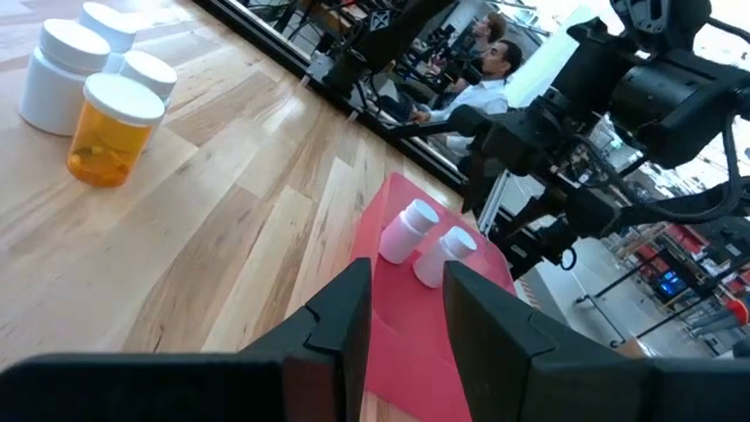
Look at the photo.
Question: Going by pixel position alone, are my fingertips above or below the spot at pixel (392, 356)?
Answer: above

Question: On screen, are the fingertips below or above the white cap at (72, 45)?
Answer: below

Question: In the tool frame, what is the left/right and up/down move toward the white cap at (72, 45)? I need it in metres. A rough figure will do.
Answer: left by 0.21 m and up by 0.08 m

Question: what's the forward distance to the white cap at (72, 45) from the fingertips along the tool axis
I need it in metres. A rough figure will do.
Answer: 0.17 m

